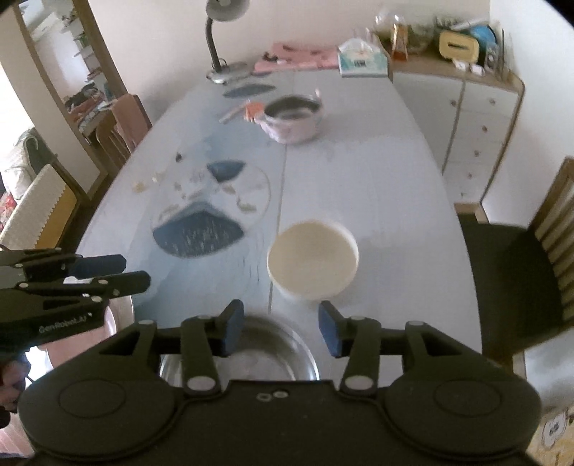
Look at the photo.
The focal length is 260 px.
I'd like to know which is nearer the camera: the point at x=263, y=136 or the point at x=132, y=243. The point at x=132, y=243.
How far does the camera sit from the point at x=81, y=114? 257.7 centimeters.
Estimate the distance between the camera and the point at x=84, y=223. 176.4 centimeters.
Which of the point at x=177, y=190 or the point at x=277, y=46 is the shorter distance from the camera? The point at x=177, y=190.
